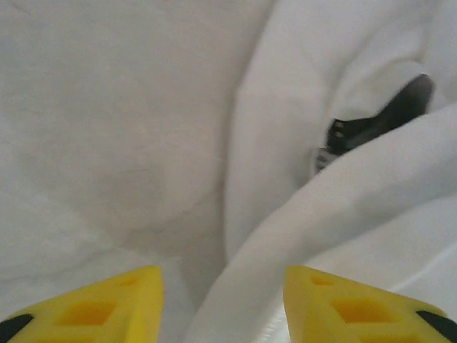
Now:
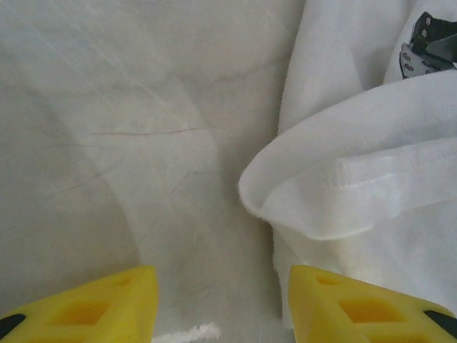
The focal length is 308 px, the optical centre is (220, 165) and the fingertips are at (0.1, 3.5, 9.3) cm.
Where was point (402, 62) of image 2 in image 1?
[318, 165]
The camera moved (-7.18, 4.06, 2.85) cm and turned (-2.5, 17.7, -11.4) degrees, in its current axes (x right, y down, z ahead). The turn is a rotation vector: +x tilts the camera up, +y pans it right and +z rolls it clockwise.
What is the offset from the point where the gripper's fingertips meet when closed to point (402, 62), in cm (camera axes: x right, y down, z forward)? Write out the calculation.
Same point in image 1: (318, 165)
Lens distortion: small
With the camera's turn undone = (318, 165) rotated by (2.5, -17.7, 11.4) degrees = (220, 161)
Parallax in x = 220 - 402 = -182 px
Pixels from centre = 220 - 220 = 0 px
Depth = (focal length * move right - pixels from centre * move ahead) / parallax = (308 * (-7.18) - 0 * 2.85) / (-182) = (-2211.44 - 0) / (-182) = -2211.44 / (-182) = 12.2 cm
Right of the camera: about 7.4 cm
Down from the camera: about -4.1 cm
Offset = (right, down, depth) - fingertips = (7.4, -4.1, 12.2) - (0.1, 3.5, 9.3) = (7.3, -7.6, 2.9) cm
Between the fingers? no
